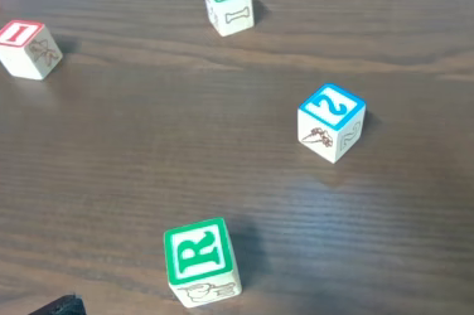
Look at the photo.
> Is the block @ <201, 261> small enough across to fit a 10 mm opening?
No
